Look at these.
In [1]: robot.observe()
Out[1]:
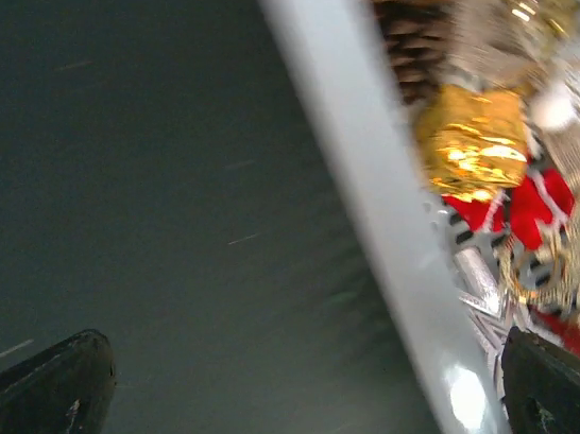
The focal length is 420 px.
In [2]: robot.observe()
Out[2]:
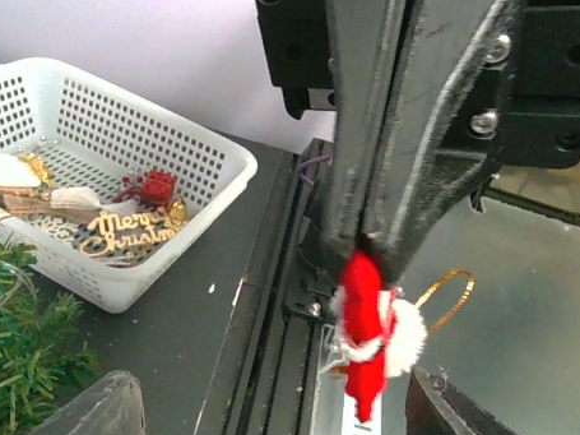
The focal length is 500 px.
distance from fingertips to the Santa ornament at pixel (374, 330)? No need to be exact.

1 in

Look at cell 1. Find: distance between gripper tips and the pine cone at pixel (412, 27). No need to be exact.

6 in

